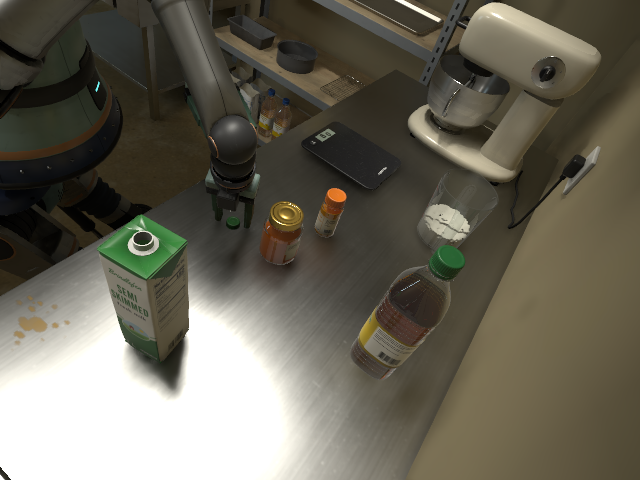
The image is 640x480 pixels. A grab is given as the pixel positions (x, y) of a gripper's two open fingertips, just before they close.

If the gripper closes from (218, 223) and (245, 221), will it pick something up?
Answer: Yes

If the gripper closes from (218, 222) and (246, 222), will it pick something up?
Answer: Yes

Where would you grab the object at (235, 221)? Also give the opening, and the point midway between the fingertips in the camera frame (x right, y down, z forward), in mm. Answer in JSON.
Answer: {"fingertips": [[217, 226], [247, 221]], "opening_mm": 60, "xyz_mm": [-171, -32, 779]}

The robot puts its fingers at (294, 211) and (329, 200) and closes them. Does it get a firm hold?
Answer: No

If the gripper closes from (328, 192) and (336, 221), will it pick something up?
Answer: Yes

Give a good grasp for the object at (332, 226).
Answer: [[317, 202], [347, 212]]

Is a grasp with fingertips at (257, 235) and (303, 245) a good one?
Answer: No

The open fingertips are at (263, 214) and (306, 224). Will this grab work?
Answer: Yes

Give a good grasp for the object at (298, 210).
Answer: [[258, 220], [308, 232]]

